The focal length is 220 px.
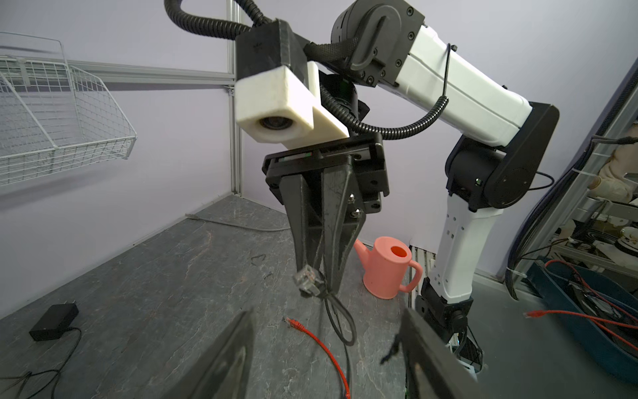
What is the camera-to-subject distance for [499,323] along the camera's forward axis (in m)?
0.57

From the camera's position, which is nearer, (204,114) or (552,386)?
(552,386)

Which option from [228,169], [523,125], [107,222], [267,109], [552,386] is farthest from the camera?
[228,169]

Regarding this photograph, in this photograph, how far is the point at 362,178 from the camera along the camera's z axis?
18.0cm

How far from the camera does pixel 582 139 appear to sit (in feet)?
1.79

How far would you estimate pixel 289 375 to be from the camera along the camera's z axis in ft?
1.31

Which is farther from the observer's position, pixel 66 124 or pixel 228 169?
pixel 228 169

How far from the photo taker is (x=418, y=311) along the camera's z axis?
55.9 cm

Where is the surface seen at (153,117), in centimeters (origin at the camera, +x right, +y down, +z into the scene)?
(-44.4, -19.1, 58.7)

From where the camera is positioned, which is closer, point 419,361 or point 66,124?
point 419,361

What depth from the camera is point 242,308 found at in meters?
0.49

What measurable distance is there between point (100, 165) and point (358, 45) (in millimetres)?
626

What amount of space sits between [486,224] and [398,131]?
277mm

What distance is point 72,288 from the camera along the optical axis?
46.8cm

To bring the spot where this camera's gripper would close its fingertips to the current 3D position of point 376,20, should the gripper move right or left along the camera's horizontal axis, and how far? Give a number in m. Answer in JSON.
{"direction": "right", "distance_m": 0.047}

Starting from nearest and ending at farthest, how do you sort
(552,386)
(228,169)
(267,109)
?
(267,109) → (552,386) → (228,169)

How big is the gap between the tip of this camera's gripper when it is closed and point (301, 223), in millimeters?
75

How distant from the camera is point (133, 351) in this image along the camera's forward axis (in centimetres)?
39.1

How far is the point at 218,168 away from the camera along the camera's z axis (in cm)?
84.9

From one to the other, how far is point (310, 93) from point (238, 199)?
2.680 ft

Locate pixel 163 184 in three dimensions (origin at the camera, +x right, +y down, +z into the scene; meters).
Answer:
(-0.469, -0.031, 0.659)

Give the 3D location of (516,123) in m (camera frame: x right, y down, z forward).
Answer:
(0.235, -0.082, 0.274)

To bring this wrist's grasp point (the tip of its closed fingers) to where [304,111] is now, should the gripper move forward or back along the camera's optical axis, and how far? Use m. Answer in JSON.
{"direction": "forward", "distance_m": 0.019}

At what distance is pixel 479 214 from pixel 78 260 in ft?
2.67

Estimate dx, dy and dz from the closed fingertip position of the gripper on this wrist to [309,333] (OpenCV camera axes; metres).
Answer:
(-0.026, 0.213, 0.368)

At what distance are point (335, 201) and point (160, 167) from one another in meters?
0.68

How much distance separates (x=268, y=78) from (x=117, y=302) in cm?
59.0
